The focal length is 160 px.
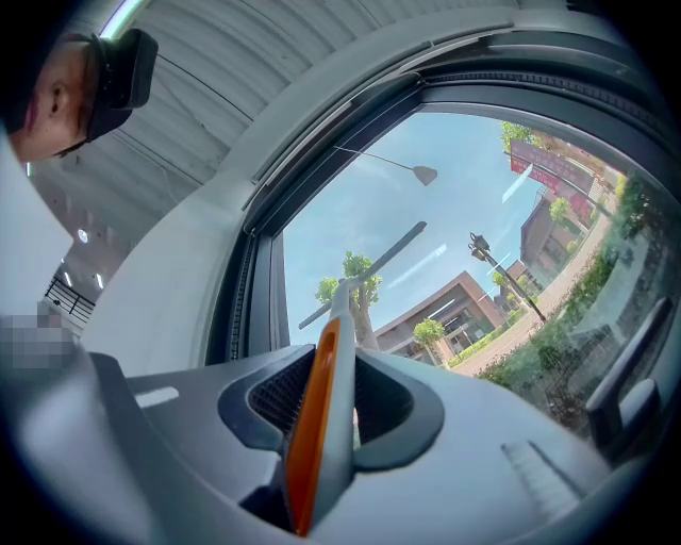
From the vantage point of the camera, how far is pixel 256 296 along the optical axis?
1.211 ft

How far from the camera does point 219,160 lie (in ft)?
3.340

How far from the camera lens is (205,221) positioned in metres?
0.455

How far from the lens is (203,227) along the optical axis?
43.4cm

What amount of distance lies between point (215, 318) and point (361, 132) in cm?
63.0

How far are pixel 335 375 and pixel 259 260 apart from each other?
458 mm

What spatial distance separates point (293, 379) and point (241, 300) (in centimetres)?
33.1

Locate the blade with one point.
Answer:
(368,273)

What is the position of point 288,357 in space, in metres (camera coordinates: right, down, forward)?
(-0.027, 0.049, 0.080)

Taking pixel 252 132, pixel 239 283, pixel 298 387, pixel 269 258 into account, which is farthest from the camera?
pixel 252 132

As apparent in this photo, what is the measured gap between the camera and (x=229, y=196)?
0.655 metres

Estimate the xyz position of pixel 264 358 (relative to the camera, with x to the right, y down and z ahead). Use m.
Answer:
(-0.038, 0.046, 0.073)

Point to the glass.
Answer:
[480, 212]

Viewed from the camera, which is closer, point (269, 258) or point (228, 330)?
point (228, 330)

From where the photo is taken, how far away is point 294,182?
0.462 m

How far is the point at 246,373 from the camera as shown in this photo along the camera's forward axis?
0.183ft

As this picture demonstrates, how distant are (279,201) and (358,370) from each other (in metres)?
0.532

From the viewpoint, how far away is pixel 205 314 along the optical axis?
0.302 metres

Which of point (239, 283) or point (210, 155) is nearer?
point (239, 283)

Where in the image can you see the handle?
[316, 416]
